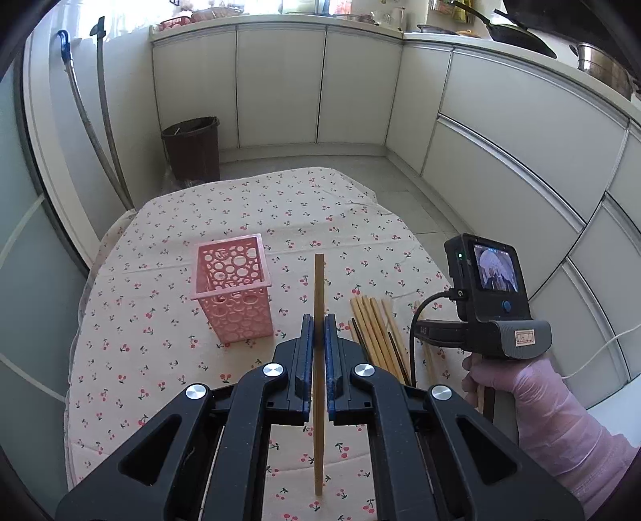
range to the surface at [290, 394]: 7 cm
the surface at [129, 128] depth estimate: 61 cm
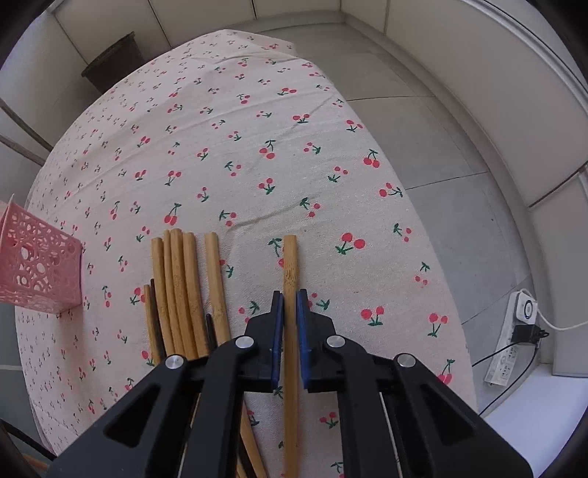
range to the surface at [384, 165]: 15 cm
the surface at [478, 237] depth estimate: 37 cm
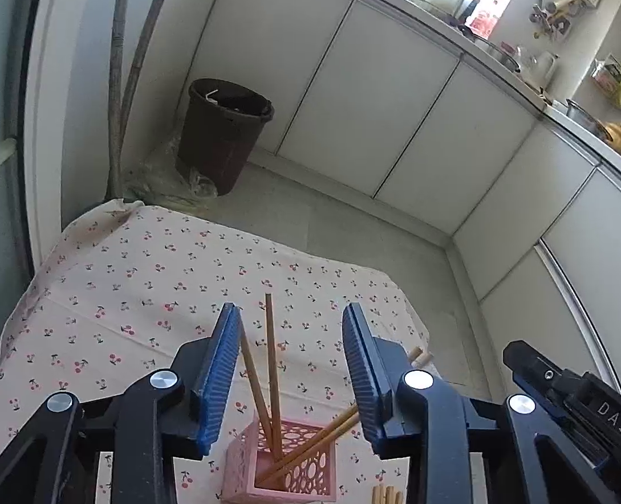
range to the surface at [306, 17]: 91 cm
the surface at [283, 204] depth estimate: 119 cm
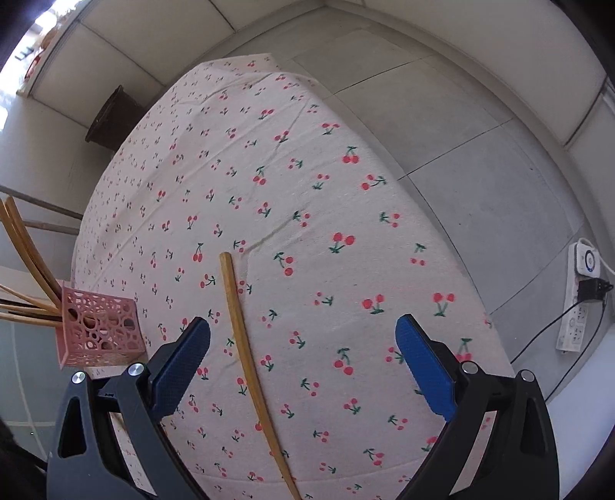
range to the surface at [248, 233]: 18 cm
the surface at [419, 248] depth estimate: 13 cm
